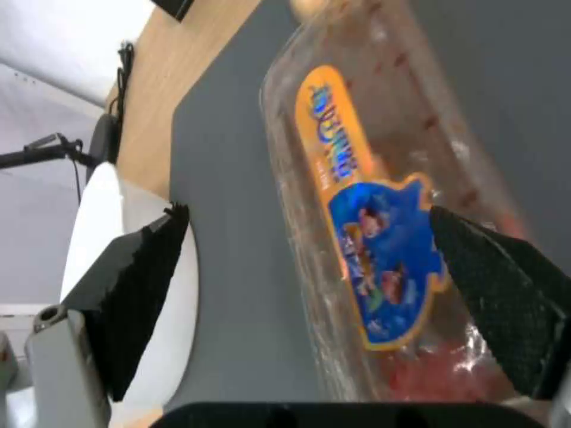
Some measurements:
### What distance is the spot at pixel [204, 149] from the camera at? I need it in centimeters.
approx. 36 centimeters

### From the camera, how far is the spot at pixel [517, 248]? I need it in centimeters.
approx. 9 centimeters

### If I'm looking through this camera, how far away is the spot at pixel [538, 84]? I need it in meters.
approx. 0.14 meters

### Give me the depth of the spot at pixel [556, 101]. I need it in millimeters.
approx. 138 millimeters

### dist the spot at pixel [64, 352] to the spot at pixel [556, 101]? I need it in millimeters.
approx. 202 millimeters

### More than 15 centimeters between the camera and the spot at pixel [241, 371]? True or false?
true

